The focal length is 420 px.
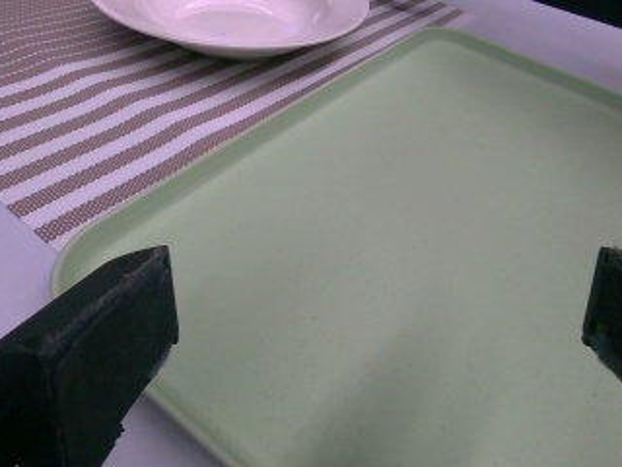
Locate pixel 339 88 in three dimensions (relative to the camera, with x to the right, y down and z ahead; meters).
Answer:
(0.020, -0.102, 0.295)

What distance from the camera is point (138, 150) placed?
0.813 feet

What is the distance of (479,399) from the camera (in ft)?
0.531

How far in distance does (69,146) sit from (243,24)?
0.185m

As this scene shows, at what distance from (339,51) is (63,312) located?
13.24 inches

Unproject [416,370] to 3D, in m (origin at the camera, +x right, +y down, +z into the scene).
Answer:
(0.043, 0.056, 0.169)

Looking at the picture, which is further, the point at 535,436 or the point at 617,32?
the point at 617,32

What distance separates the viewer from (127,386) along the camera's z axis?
72mm

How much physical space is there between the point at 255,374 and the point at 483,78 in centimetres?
30.1

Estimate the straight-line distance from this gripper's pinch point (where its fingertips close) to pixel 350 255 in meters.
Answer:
0.093

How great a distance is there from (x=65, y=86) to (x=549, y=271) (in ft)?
1.024

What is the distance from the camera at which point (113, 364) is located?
6.9cm

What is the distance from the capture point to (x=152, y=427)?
5.94 inches

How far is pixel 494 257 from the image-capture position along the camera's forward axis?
8.33 inches

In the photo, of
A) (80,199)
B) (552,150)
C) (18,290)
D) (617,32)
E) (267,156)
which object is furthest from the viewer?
(617,32)

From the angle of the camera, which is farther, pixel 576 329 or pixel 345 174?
pixel 345 174

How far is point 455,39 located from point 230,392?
0.357 metres

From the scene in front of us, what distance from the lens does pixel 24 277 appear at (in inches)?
7.43

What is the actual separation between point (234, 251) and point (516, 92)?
267 millimetres

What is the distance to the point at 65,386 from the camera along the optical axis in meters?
0.058

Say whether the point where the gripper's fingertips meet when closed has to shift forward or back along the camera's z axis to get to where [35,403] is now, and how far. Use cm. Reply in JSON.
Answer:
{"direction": "back", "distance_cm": 5.6}

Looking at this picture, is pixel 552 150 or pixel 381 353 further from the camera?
pixel 552 150

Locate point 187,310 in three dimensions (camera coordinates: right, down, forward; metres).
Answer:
(-0.051, 0.032, 0.180)

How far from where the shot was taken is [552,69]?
34.2cm

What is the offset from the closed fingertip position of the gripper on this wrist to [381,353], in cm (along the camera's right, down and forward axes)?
(1.1, 4.2, 6.0)

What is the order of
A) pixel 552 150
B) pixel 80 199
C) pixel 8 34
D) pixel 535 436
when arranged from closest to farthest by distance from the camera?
pixel 535 436
pixel 80 199
pixel 552 150
pixel 8 34

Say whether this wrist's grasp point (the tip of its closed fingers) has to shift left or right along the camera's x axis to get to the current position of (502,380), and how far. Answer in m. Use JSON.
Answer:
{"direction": "right", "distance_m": 0.061}
